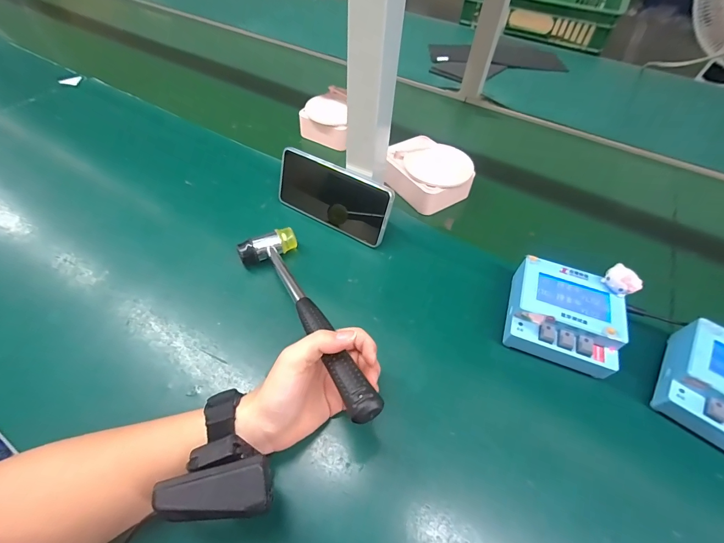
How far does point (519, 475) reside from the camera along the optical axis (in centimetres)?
28.8

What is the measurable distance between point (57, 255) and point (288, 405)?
376mm

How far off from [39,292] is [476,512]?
501mm

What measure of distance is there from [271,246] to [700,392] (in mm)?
445

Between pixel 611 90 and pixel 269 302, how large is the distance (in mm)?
927

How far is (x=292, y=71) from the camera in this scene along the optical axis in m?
1.586

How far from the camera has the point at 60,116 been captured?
618 millimetres

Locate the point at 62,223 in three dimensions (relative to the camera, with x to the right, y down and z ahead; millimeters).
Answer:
(-396, -64, 449)

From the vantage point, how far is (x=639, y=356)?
1.179ft

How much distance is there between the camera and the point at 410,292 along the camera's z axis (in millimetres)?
403

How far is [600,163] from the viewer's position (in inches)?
25.20

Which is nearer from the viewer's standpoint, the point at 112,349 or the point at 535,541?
the point at 535,541

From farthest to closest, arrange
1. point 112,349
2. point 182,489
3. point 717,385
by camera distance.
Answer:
point 112,349 → point 717,385 → point 182,489

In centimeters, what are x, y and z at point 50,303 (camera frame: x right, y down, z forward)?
(-34.8, 3.6, 37.8)

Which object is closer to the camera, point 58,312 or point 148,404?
point 148,404

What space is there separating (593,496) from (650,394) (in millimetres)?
125

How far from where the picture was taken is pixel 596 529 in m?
0.269

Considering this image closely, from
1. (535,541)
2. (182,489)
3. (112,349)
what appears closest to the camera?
(182,489)

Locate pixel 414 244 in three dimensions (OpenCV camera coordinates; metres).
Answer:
(0.069, -0.035, 0.443)

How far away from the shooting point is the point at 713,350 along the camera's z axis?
31.5 cm

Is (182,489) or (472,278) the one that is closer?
(182,489)

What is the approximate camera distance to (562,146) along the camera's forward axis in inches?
26.69

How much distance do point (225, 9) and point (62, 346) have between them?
151.2cm
